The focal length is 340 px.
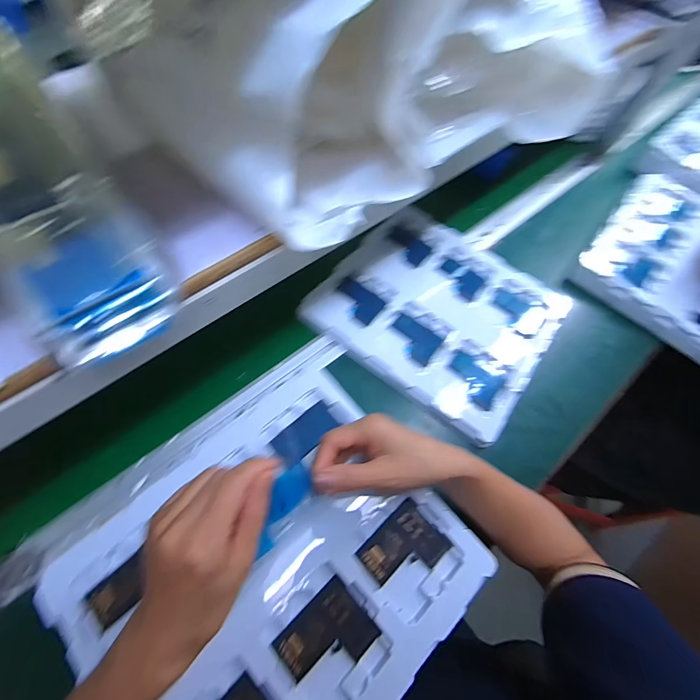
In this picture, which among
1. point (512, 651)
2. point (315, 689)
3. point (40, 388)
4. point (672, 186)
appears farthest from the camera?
point (672, 186)

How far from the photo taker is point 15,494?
0.391 m

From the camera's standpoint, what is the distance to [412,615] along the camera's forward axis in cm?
31.3

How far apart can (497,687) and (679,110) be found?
117.2cm

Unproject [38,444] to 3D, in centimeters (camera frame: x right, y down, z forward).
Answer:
(-35.7, 10.9, 39.3)

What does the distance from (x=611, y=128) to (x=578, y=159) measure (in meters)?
0.069

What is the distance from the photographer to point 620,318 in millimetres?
539

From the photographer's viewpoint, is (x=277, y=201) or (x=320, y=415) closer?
(x=277, y=201)

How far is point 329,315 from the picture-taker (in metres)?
0.497

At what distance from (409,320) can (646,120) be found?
2.677ft

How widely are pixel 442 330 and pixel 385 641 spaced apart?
0.360 meters

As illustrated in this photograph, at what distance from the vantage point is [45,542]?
1.191 feet

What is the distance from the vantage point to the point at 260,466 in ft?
0.798

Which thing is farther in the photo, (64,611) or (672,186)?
(672,186)

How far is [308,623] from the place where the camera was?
1.003 ft

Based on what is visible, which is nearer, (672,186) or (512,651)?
(512,651)

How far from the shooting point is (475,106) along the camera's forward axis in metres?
0.319

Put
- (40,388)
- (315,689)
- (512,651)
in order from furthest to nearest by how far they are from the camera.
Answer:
(512,651), (315,689), (40,388)

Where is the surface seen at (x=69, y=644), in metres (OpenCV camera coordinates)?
(-0.232, 0.243, 0.283)

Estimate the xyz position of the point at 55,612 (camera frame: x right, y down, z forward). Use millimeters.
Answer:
(-247, 220, 287)

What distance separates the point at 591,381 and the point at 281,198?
19.55 inches

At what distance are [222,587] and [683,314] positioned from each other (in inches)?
27.41

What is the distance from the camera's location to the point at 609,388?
494mm
